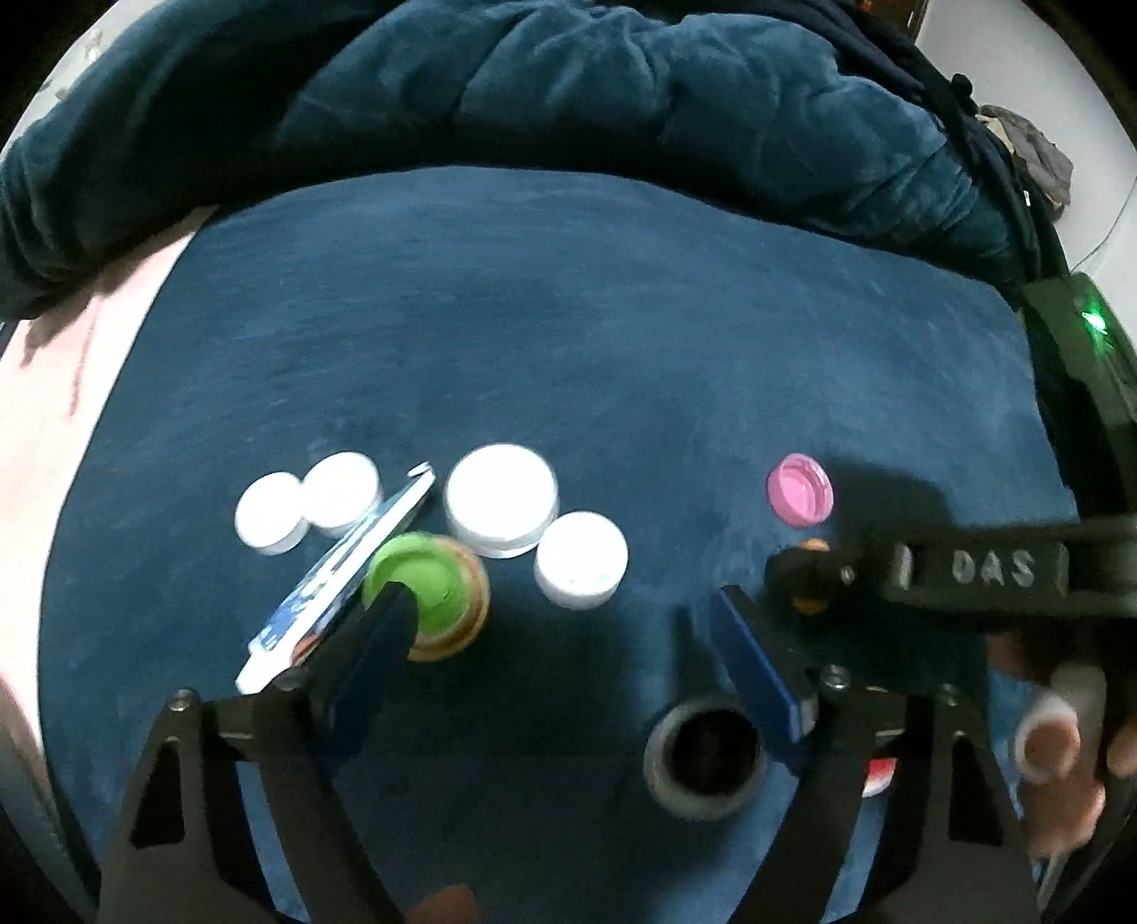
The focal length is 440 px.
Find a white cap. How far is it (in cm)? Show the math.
Location: (503, 489)
Edge pixels: (454, 467), (544, 529)
Size in pixels = √((544 - 454)² + (529 - 467)²) = 109 px
Real size ≈ 3.9 cm
Depth = focal length · real size / size in pixels = 440 · 3.9 / 109 = 15.7 cm
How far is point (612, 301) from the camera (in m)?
0.22
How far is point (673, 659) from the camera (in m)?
0.13
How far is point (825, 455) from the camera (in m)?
0.18
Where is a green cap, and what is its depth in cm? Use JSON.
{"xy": [412, 559], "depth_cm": 12.4}
